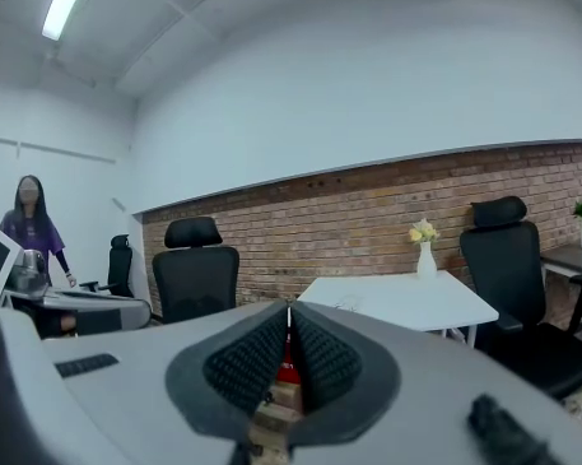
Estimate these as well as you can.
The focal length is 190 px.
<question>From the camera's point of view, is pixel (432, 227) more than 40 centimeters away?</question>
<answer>yep</answer>
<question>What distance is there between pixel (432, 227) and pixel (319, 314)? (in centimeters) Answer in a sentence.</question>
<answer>The distance from pixel (432, 227) to pixel (319, 314) is 111.7 centimeters.</answer>
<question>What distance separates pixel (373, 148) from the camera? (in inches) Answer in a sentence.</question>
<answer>The depth of pixel (373, 148) is 38.7 inches.</answer>
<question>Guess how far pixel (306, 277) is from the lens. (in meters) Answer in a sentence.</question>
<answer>Pixel (306, 277) appears at a camera distance of 1.346 meters.</answer>
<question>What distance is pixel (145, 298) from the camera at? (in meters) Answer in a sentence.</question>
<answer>Pixel (145, 298) lies at roughly 2.224 meters from the camera.</answer>
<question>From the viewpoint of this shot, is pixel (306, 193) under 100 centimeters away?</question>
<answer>nope</answer>
